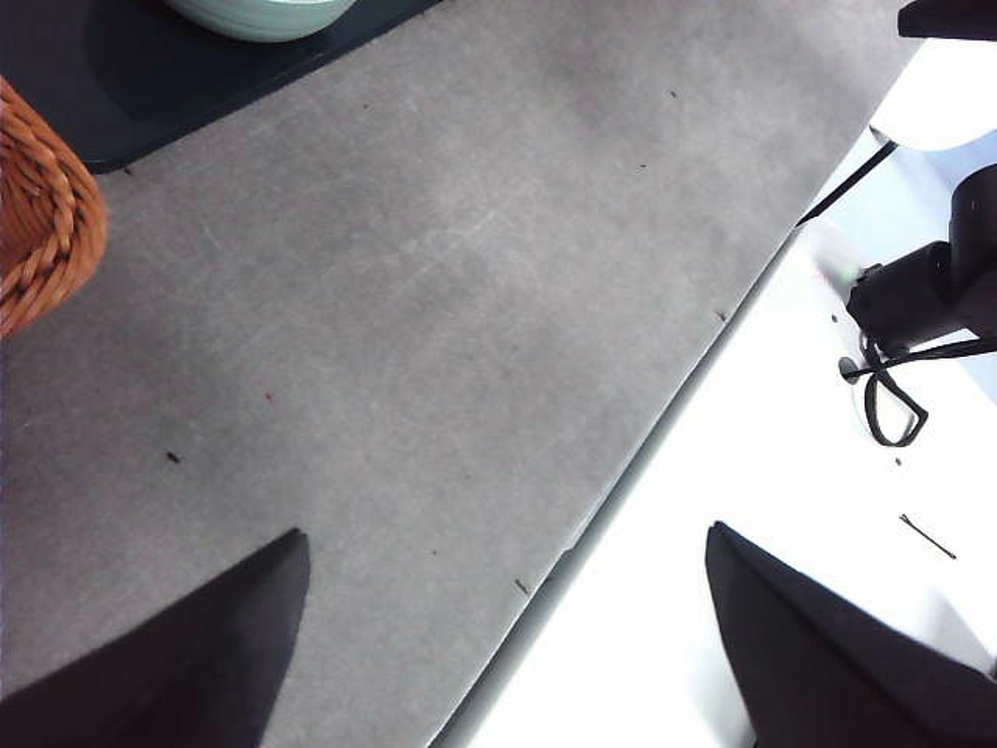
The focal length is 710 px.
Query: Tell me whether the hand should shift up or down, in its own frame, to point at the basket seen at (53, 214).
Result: Move up.
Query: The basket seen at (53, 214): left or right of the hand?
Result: Hmm, left.
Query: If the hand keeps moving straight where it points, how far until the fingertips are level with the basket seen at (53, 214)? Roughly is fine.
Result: About 12 centimetres along the axis.
